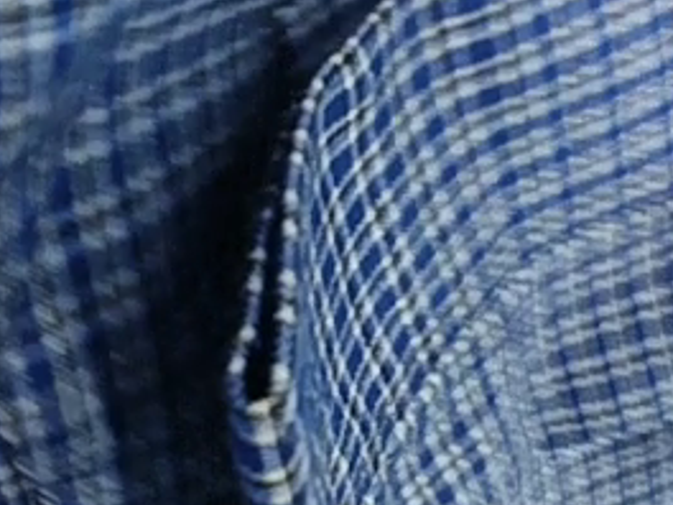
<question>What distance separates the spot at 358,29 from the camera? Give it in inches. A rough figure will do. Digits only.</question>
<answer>4</answer>
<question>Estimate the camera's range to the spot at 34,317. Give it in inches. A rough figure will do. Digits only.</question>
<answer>4</answer>
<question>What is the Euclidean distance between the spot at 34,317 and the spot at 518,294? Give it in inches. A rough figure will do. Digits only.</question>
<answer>3</answer>
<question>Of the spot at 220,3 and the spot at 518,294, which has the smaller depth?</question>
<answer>spot at 220,3</answer>
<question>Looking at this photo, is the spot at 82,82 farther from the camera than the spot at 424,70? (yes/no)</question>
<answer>No</answer>
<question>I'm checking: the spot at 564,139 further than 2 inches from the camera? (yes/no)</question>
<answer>Yes</answer>
